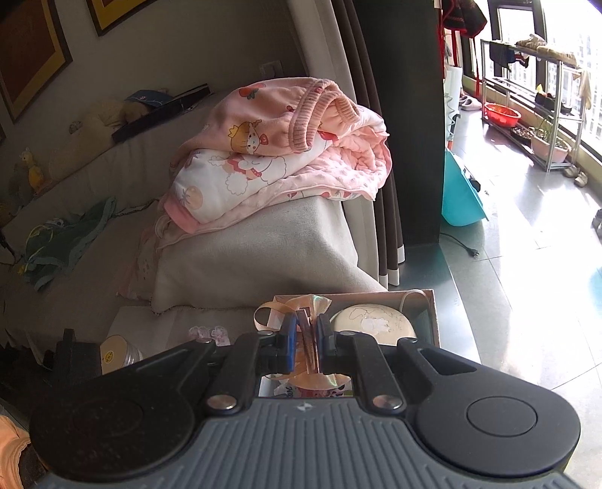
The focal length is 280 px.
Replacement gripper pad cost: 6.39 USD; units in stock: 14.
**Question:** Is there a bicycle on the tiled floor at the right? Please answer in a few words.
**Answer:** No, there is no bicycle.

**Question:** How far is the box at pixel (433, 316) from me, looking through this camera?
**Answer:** approximately 28.2 centimetres

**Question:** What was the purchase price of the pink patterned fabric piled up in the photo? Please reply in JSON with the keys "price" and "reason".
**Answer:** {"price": null, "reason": "The purchase price cannot be determined from the photo."}

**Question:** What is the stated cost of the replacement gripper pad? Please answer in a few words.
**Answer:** 6.39 USD

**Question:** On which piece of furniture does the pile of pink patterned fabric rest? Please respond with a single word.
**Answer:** Sofa

